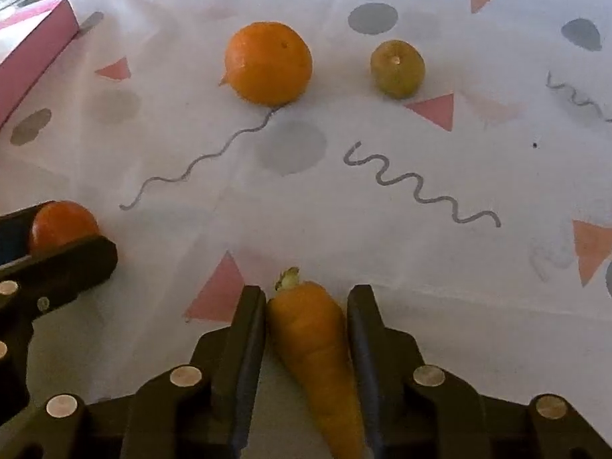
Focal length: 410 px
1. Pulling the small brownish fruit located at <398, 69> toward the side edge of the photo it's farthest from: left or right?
Left.
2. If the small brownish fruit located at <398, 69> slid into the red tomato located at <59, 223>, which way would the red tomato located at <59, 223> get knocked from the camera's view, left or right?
Left.
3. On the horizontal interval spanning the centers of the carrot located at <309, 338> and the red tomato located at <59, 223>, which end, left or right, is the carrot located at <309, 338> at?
Right.
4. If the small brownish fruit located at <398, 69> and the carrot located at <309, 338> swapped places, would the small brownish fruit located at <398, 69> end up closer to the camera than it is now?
Yes.
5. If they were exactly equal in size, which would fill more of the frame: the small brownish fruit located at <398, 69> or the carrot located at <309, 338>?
The carrot.
